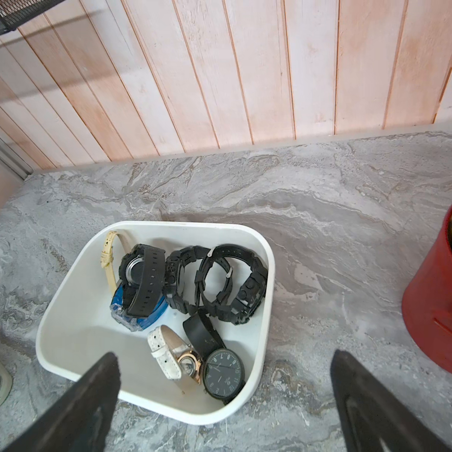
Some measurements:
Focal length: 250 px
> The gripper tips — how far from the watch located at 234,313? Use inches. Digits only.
5.8
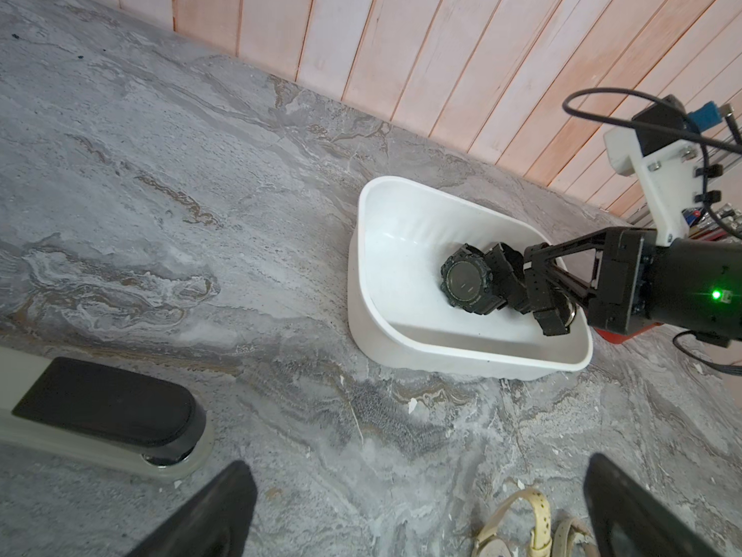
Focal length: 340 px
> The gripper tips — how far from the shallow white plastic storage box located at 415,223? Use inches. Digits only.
10.7
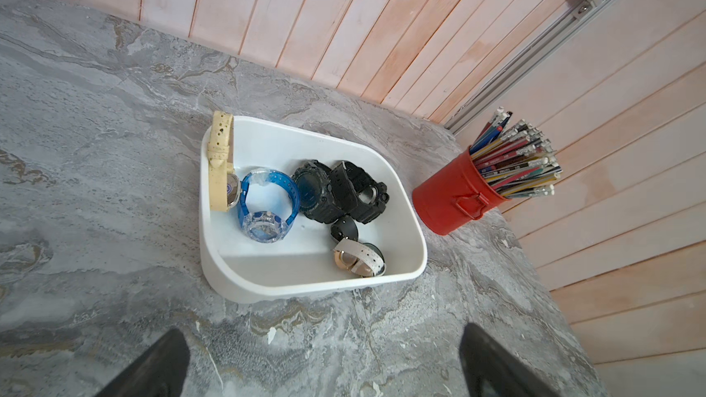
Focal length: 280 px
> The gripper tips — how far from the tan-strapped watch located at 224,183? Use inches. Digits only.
6.4
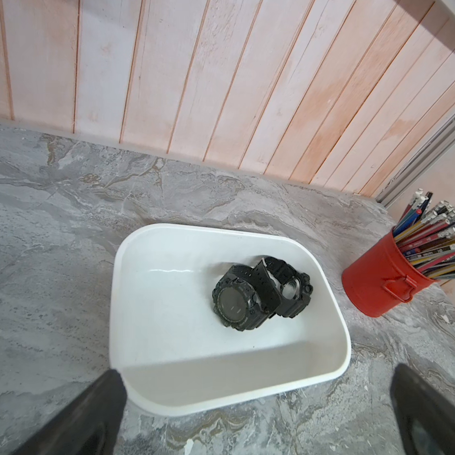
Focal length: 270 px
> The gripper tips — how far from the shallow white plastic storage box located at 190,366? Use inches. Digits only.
7.8
